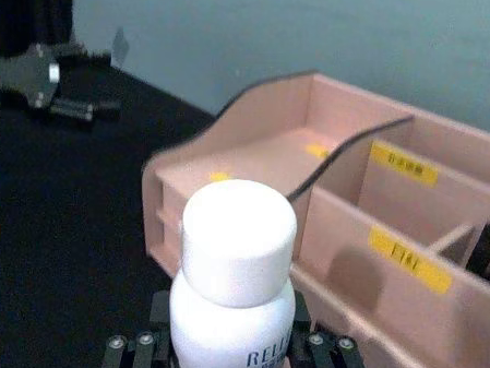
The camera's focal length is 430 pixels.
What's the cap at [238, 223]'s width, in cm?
Maybe 3.1 centimeters.

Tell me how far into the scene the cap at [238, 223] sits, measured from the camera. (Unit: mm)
Roughly 119 millimeters from the viewpoint.

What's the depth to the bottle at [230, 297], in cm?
Depth: 12.0 centimeters.

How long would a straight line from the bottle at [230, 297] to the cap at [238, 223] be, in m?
Approximately 0.021 meters.

